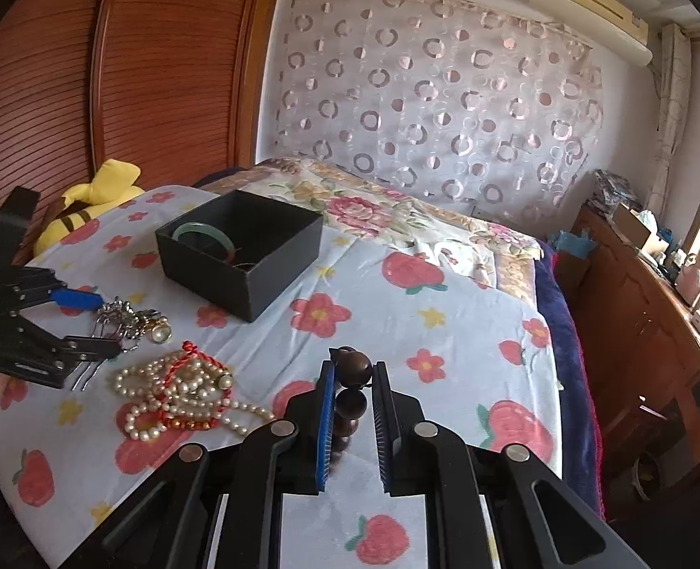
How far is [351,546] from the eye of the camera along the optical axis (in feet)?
0.403

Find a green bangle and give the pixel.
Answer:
(205,237)

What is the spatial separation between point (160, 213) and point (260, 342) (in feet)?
1.021

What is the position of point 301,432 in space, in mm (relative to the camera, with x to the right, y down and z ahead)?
(-14, 42, 77)

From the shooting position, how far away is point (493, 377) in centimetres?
24.1

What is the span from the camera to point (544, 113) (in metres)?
1.369

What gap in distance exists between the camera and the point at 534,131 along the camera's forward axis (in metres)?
1.463

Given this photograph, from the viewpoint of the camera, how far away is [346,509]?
0.143 m

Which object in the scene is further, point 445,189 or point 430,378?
point 445,189

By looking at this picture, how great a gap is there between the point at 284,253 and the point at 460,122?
1.894 meters

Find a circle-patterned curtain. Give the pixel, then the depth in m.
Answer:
(433, 96), 1.611 m

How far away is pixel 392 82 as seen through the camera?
1.645 metres

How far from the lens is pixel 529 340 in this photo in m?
0.289

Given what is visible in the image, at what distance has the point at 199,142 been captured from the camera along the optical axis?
103.6cm

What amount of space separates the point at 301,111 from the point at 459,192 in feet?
4.213

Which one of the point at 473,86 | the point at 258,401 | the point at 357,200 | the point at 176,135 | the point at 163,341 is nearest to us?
the point at 258,401

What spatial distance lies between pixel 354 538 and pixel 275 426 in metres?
0.121

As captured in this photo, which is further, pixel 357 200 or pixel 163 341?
pixel 357 200

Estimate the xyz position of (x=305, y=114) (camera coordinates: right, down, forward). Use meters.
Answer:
(-0.333, -1.265, 1.949)

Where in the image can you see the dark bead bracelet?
(353,383)
